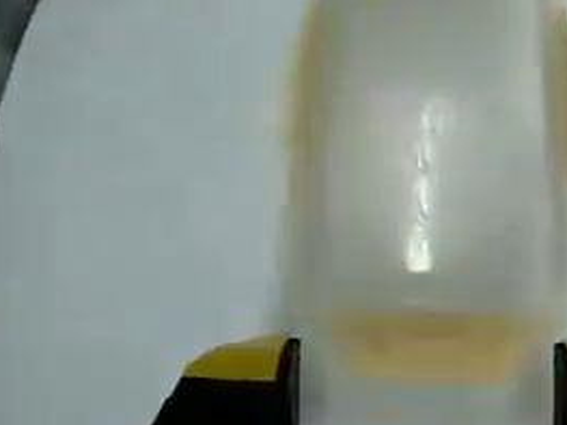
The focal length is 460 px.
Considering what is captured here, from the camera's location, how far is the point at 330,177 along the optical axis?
0.175 m

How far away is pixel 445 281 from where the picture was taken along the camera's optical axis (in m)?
0.155

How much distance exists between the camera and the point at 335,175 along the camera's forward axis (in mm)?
174

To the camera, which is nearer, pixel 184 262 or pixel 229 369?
pixel 229 369

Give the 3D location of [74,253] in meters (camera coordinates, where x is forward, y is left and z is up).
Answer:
(0.202, 0.101, -0.022)

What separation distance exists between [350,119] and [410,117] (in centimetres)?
2.4

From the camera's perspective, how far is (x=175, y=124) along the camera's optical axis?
199 millimetres

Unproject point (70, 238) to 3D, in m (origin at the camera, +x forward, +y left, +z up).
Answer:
(0.204, 0.105, -0.016)

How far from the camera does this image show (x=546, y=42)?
160 mm

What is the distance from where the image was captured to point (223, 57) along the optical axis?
0.199 m

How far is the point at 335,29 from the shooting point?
0.187m

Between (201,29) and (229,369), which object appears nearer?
(229,369)

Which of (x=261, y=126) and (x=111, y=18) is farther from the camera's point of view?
(x=111, y=18)

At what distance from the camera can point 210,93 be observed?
0.646ft

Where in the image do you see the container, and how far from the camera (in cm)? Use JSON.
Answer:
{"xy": [434, 136], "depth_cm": 16.6}

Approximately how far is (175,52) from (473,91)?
139 mm

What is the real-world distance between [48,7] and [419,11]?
0.230 metres

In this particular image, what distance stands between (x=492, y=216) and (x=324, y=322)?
0.074 metres
